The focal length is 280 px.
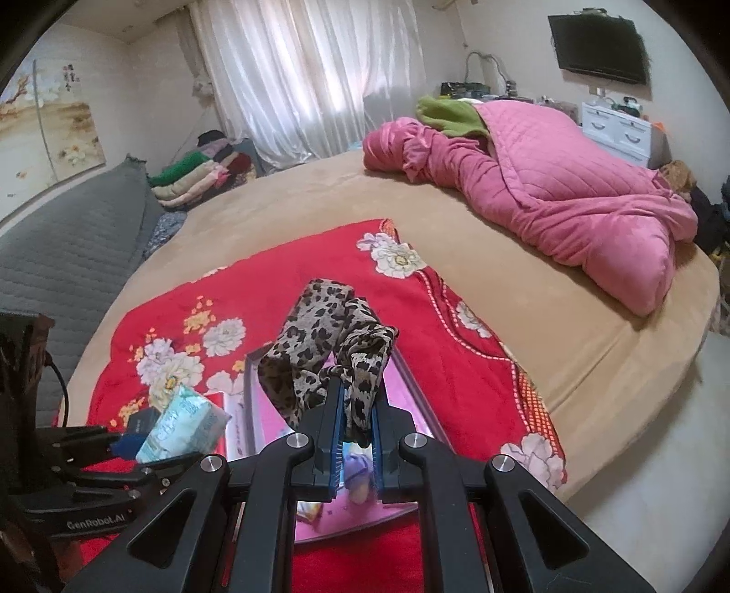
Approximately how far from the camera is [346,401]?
0.349 ft

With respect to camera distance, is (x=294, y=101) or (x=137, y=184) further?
(x=294, y=101)

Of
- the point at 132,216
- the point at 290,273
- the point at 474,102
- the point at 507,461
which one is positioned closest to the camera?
the point at 507,461

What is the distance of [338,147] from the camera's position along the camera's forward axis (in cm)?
244.9

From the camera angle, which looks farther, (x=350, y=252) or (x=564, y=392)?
(x=350, y=252)

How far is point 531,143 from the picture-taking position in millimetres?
580

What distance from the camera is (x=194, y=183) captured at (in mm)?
1531

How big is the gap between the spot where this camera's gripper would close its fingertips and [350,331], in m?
0.029

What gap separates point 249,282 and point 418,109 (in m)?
0.927

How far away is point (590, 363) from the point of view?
0.994ft

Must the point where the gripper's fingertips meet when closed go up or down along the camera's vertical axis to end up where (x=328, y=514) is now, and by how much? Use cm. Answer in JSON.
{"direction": "down", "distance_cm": 18.8}

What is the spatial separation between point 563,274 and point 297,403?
21.32 inches

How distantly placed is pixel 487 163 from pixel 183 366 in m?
0.907

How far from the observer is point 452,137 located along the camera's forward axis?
2.567ft

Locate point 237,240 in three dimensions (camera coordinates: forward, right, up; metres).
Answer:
(0.895, -0.427, 0.251)

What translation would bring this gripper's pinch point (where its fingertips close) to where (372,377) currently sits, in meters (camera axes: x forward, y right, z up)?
(-0.028, 0.004, 0.013)

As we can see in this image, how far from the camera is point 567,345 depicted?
33.8 cm

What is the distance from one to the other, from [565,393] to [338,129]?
2836 mm

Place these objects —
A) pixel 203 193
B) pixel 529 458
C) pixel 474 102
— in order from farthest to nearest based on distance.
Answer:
pixel 203 193, pixel 474 102, pixel 529 458

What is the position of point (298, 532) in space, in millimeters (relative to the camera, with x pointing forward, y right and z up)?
(239, -69, -246)

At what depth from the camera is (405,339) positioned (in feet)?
1.369

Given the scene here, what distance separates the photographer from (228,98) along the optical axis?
1.863 metres

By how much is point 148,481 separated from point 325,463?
11.6 centimetres

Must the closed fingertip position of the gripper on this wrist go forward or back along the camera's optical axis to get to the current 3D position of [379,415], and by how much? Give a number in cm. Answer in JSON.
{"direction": "back", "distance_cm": 3.7}

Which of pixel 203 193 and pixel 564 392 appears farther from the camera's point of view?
pixel 203 193

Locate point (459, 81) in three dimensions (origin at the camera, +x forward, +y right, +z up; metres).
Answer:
(2.264, 1.138, 2.640)

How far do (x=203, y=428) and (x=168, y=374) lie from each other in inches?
17.53
